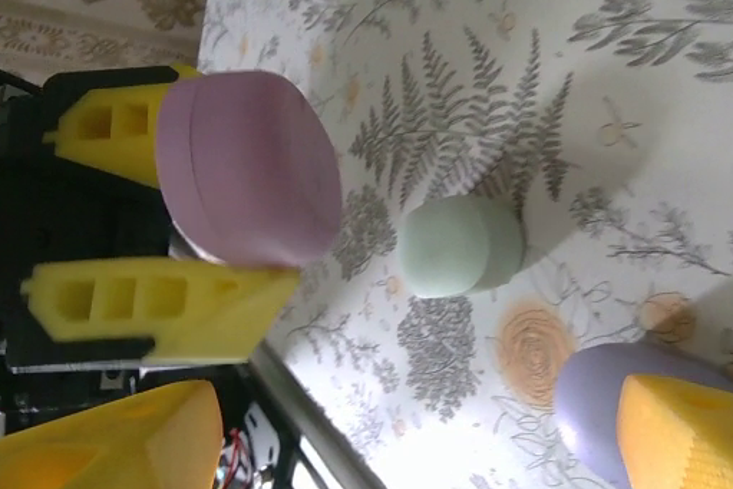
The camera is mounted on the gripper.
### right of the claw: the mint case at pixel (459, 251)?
yes

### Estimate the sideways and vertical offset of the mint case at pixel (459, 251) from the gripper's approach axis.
0.02 meters right and 0.04 meters down

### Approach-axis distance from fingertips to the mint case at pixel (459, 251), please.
approx. 0.12 meters

